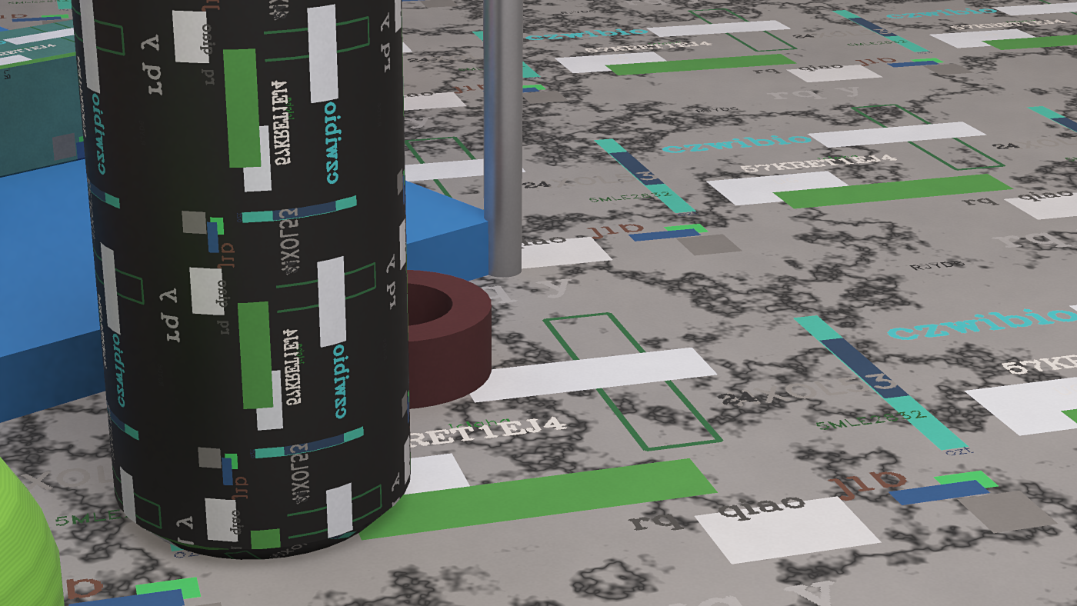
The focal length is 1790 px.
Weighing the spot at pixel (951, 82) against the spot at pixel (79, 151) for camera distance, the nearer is the spot at pixel (79, 151).
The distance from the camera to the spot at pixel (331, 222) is 36.5 centimeters.
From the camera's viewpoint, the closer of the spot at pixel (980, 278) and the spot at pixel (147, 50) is the spot at pixel (147, 50).
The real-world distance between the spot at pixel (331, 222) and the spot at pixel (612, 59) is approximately 46.5 centimeters.
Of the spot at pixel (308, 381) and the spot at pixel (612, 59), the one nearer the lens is the spot at pixel (308, 381).
